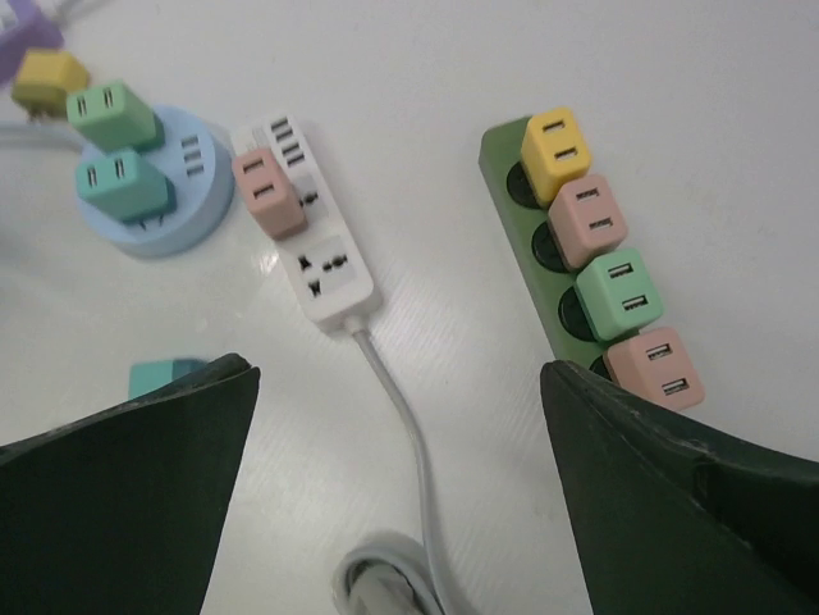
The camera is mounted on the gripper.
- Would the dusty pink USB plug at (265, 188) be right of centre in a horizontally flipped copy of this image?
= yes
- If the arm must grab whichever item is horizontally nearer the right edge of the image, which does it take, the green adapter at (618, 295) or the dusty pink USB plug at (265, 188)?
= the green adapter
- Camera's view: is leftward or rightward the way to push the teal plug at (120, 182) so it ends up touching the green adapter?
= rightward
- In the camera's view, should the gripper head right or left to get from the green power strip at (525, 221) to the teal plug at (120, 182)?
= left
